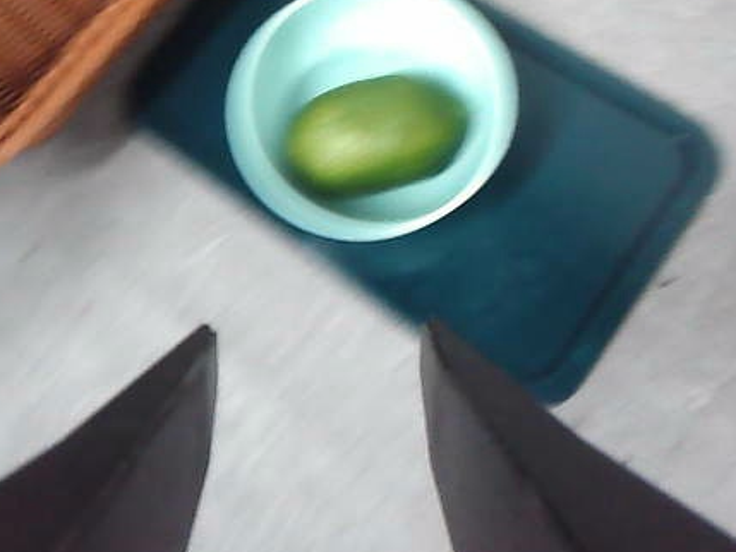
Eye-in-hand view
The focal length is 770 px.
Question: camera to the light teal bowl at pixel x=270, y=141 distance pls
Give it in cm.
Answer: In camera coordinates, the light teal bowl at pixel x=270, y=141 has a depth of 36.0 cm.

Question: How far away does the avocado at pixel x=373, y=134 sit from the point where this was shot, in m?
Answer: The camera is separated from the avocado at pixel x=373, y=134 by 0.335 m.

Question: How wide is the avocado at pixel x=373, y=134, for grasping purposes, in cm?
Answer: Edge to edge, the avocado at pixel x=373, y=134 spans 5.0 cm.

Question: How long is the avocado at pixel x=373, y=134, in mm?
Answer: In the real world, the longest dimension of the avocado at pixel x=373, y=134 is about 84 mm.

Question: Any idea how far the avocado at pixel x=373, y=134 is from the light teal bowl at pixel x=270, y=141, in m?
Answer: The actual distance between the avocado at pixel x=373, y=134 and the light teal bowl at pixel x=270, y=141 is close to 0.052 m.

